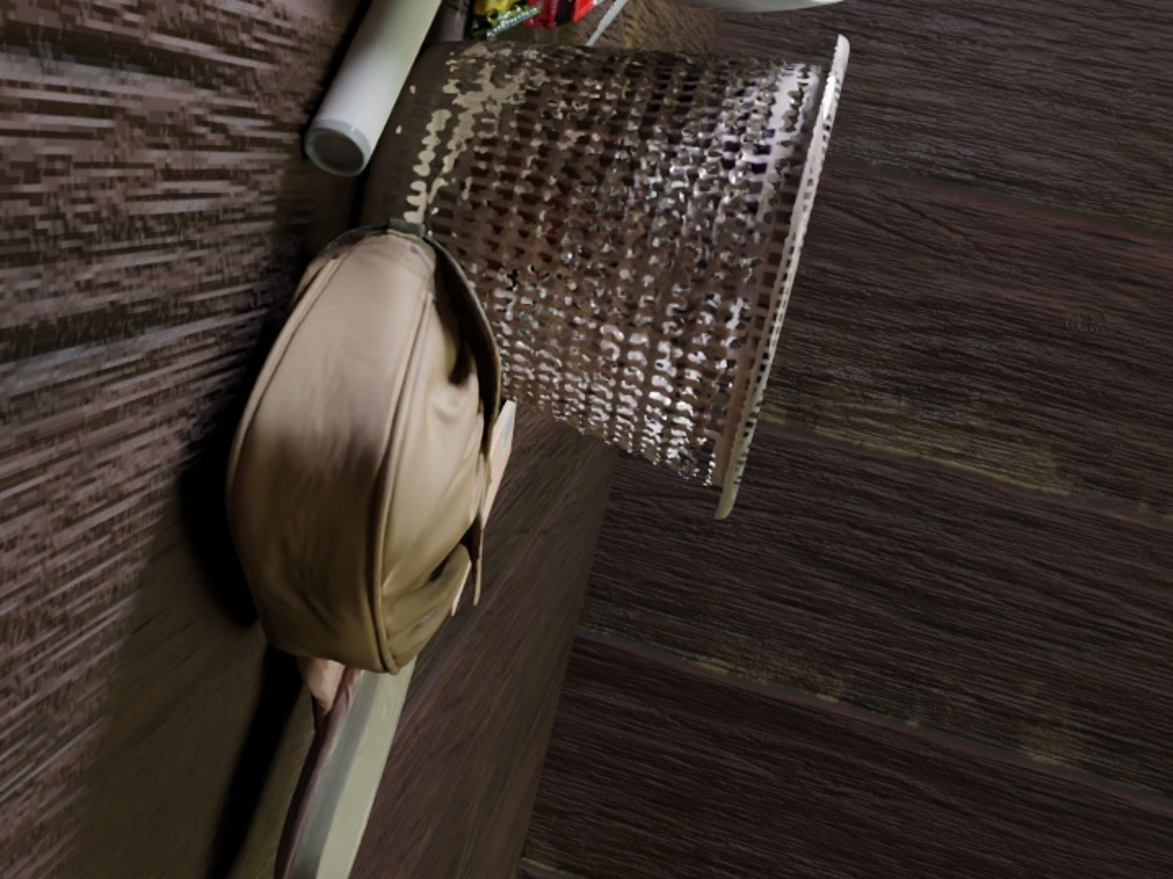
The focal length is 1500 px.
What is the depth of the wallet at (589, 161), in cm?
104.0
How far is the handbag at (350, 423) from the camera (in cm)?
61.5
